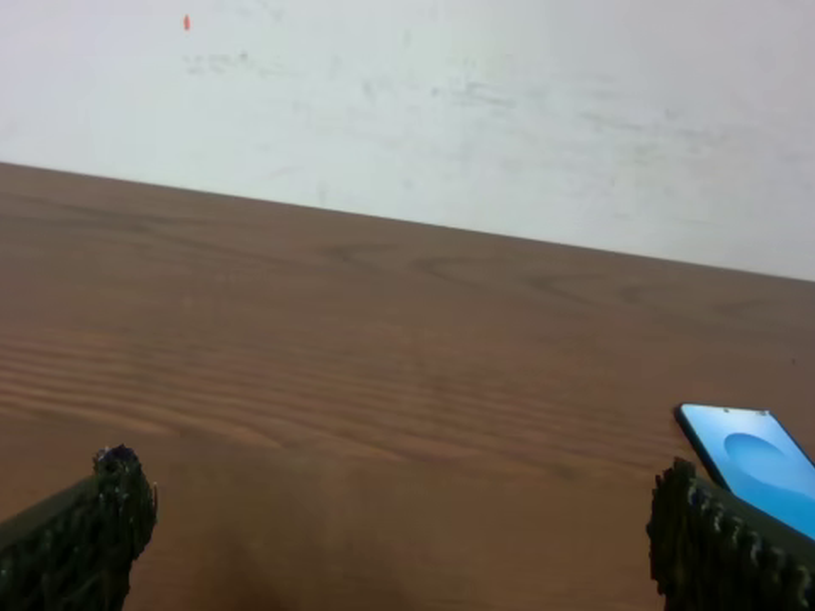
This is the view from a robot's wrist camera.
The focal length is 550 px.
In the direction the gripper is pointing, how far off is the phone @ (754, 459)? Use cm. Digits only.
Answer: 20.8
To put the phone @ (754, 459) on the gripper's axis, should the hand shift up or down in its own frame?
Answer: down
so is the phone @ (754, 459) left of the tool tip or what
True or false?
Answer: false
